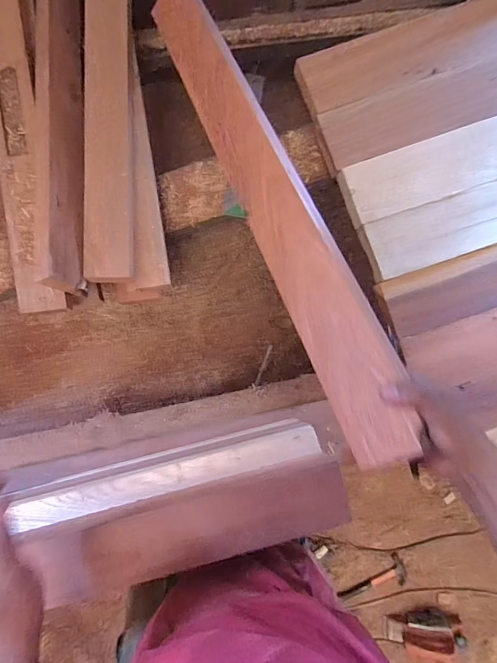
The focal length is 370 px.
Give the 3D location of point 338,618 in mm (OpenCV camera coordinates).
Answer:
(86, 279, 365)

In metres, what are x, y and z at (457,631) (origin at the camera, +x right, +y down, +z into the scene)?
(0.736, 1.063, 1.358)

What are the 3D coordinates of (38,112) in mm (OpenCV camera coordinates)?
(-368, -383, 616)

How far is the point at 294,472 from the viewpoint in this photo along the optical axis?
472mm

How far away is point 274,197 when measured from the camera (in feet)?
1.482

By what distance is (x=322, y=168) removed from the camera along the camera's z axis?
2.401 ft

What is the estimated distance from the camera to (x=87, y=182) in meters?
0.597

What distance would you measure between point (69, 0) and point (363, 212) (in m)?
0.691

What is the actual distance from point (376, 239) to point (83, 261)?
509 mm

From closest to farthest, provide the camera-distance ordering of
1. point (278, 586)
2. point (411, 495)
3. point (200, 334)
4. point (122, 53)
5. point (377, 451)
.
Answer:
1. point (377, 451)
2. point (278, 586)
3. point (122, 53)
4. point (200, 334)
5. point (411, 495)

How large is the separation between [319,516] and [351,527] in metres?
1.092

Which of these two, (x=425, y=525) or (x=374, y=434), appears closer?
(x=374, y=434)

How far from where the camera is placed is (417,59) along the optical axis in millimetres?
686

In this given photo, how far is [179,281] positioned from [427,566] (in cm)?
141.1

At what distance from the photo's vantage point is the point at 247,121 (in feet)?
1.566

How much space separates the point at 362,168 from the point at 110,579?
0.726m

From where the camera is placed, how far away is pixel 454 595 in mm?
1430

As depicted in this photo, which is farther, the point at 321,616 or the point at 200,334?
the point at 200,334

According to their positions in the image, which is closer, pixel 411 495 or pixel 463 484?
pixel 463 484

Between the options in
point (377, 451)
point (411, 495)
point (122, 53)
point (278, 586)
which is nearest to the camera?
point (377, 451)

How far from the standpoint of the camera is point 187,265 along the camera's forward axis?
36.60 inches

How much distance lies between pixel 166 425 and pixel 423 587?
1318 millimetres

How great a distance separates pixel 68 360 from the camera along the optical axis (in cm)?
90.9
